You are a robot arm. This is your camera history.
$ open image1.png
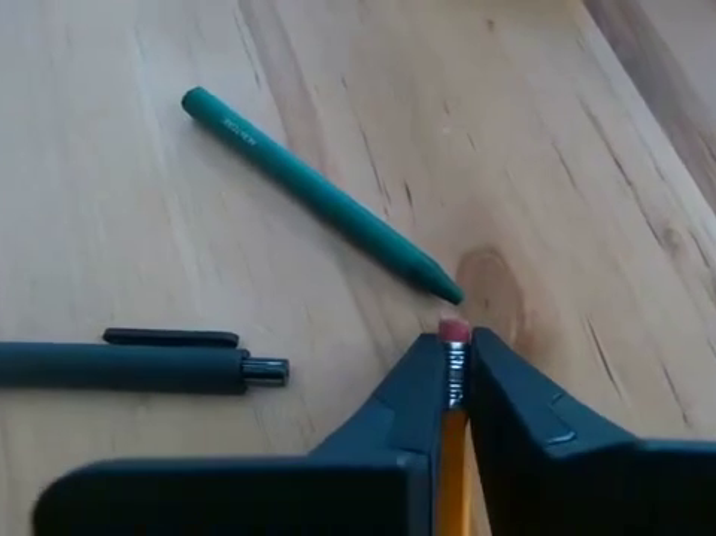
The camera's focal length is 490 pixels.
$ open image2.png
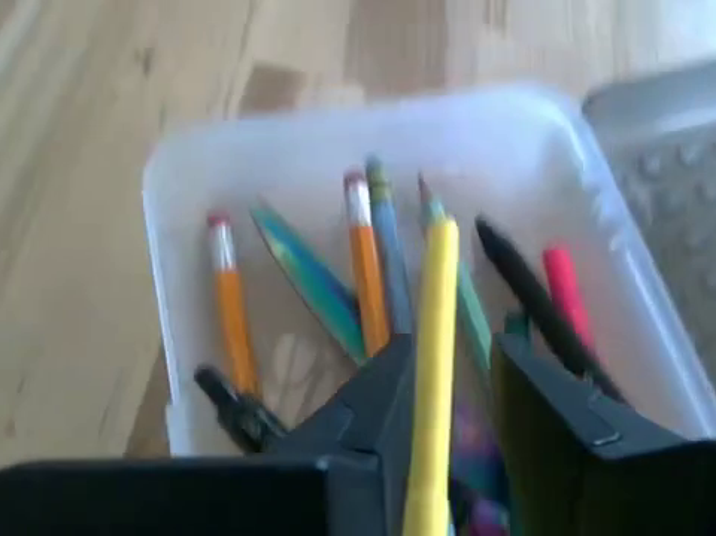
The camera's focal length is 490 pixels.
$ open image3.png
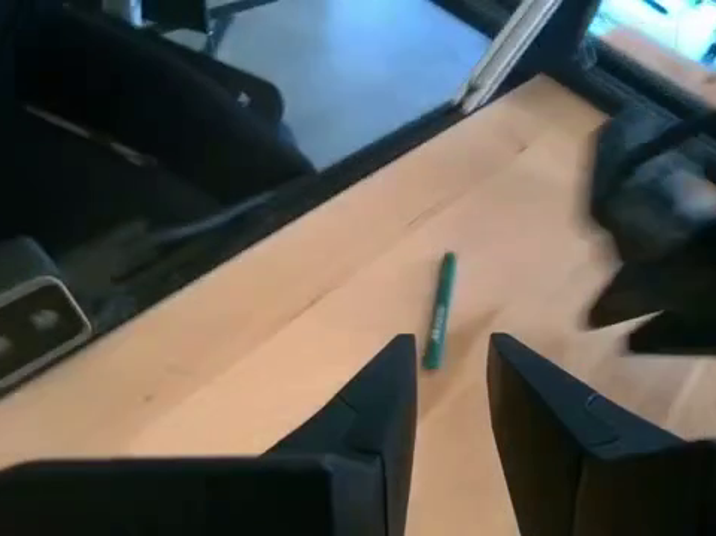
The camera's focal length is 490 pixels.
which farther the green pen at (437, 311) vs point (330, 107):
point (330, 107)
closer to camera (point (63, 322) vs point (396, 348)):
point (396, 348)
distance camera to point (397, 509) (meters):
0.072
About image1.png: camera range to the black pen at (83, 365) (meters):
0.092
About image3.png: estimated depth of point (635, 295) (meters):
0.202
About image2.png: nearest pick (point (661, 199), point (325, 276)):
point (325, 276)
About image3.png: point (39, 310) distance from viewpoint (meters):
0.208
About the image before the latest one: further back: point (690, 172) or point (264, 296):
point (690, 172)
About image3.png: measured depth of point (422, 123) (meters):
0.364
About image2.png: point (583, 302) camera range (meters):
0.155
